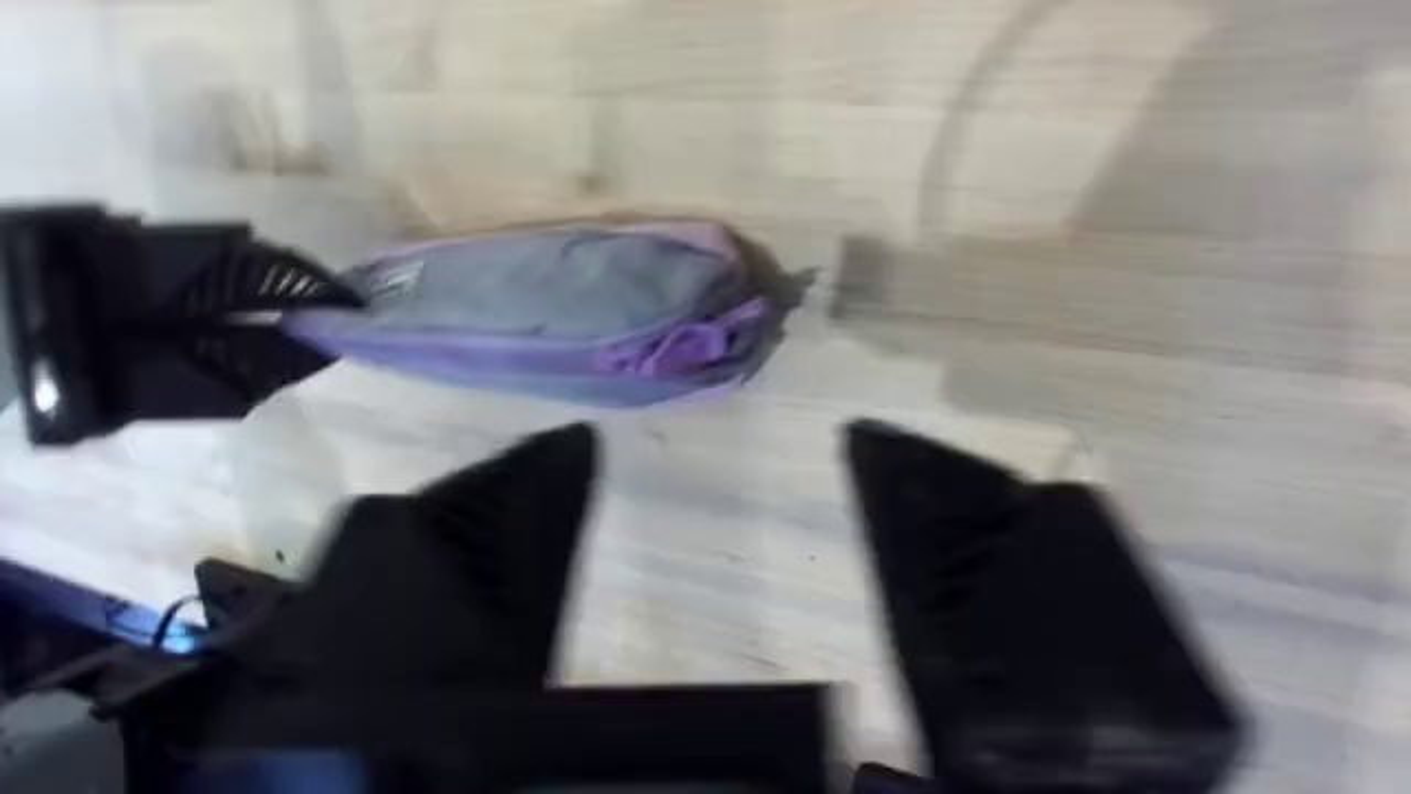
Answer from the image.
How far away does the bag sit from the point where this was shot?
I'd estimate 301 mm.

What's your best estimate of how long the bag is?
Somewhere around 217 mm.

